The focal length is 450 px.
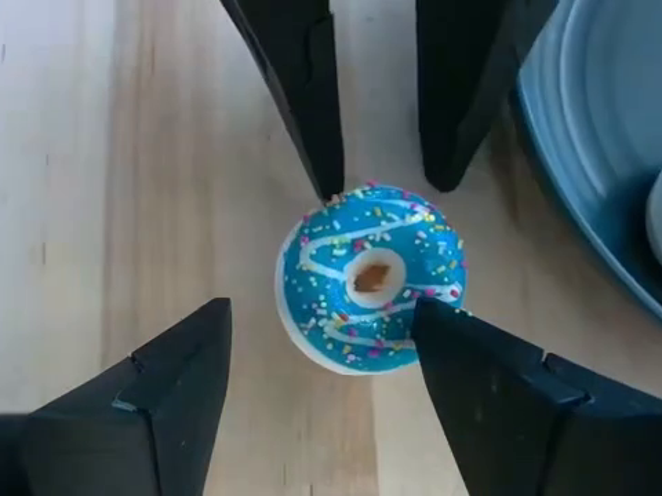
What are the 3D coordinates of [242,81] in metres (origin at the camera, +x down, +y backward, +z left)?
(-0.053, -0.140, 0.028)

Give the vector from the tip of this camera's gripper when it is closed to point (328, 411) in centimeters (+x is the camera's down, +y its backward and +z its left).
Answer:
(2.6, -1.2, 0.1)

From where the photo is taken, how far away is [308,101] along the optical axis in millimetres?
91

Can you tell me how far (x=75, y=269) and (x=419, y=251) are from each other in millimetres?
98

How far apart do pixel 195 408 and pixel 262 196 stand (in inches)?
2.87

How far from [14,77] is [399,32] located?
0.126 m

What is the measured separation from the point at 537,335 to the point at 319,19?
10.0 cm

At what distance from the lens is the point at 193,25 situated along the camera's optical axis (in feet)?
0.470

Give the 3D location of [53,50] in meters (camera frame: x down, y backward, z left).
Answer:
(-0.065, -0.139, 0.092)

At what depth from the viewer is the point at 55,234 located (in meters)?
0.127

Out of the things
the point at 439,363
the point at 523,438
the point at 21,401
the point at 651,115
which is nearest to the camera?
the point at 523,438

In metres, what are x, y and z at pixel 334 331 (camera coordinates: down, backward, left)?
(0.020, -0.106, -0.001)

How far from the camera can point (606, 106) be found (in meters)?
0.134

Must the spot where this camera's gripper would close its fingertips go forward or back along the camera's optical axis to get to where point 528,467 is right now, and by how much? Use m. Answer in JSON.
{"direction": "back", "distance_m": 0.040}

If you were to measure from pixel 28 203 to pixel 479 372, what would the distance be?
132 mm

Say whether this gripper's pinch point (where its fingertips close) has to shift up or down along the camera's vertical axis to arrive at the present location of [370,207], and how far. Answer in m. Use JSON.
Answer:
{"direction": "up", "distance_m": 0.028}

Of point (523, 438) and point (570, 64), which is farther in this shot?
point (570, 64)

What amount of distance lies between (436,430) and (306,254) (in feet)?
0.197

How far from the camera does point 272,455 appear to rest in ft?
0.391

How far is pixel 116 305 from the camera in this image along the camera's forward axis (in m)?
0.124

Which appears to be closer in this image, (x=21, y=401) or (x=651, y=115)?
(x=21, y=401)

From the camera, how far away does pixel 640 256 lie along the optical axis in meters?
0.126

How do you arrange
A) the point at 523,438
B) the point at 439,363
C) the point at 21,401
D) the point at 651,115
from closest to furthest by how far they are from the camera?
the point at 523,438 → the point at 439,363 → the point at 21,401 → the point at 651,115

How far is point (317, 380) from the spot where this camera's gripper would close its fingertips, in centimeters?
2.3

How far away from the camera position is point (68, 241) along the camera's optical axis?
12.7 cm

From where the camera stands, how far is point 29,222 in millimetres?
127
